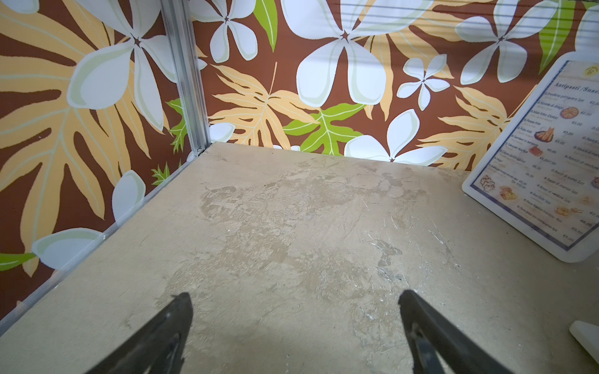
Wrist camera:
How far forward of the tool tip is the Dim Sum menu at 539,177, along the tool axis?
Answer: 20.9 cm.
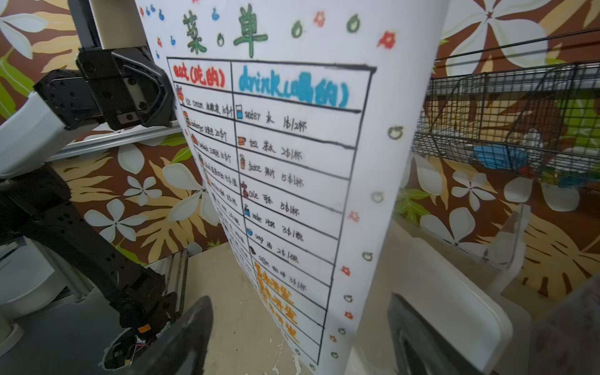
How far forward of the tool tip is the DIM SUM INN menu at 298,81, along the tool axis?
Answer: 3.0 cm.
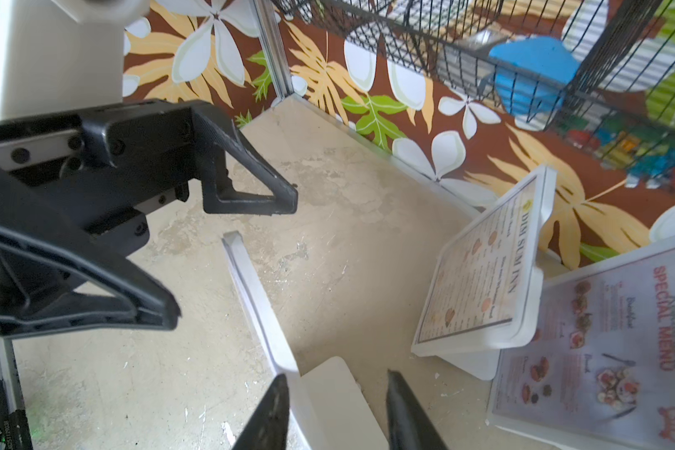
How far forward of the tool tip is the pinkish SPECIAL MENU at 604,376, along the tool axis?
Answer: 9.9 cm.
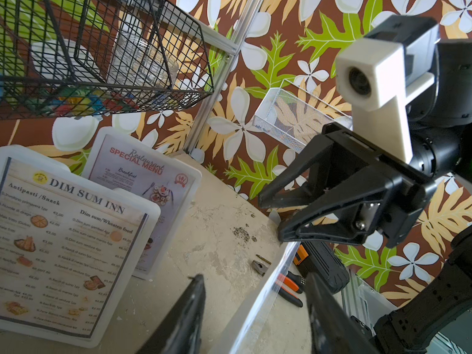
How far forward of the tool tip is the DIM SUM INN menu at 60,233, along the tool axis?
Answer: 11.9 cm.
